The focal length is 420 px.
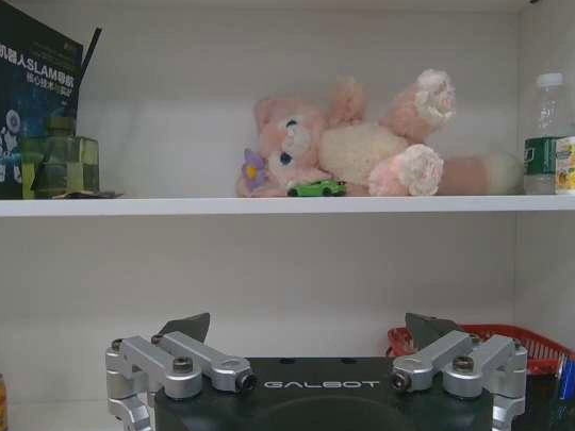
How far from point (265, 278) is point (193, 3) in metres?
0.470

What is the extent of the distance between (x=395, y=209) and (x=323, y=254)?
10.19 inches

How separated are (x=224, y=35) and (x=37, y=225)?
449 millimetres

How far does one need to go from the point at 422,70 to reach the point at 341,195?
1.076 ft

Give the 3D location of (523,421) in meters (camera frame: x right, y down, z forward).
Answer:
(0.302, 0.265, 0.526)

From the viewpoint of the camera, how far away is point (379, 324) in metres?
0.744

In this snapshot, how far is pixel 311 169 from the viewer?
62.7 cm

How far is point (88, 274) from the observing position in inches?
27.89

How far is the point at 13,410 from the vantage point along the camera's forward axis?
0.686 m

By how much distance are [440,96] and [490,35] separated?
0.300m

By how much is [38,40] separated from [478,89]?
0.708m

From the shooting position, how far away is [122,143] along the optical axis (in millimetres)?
705

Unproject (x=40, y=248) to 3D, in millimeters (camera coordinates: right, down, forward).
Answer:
(-416, 56, 702)

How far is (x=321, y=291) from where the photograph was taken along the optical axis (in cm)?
73.5

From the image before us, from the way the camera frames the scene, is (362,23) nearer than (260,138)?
No

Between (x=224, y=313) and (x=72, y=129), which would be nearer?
(x=72, y=129)

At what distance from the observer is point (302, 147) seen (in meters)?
0.624

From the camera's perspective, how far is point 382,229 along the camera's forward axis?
739 mm

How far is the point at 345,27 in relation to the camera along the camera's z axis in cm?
72.0

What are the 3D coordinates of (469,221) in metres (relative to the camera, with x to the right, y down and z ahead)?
(0.326, 0.012, 0.750)

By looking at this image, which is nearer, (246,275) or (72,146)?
(72,146)
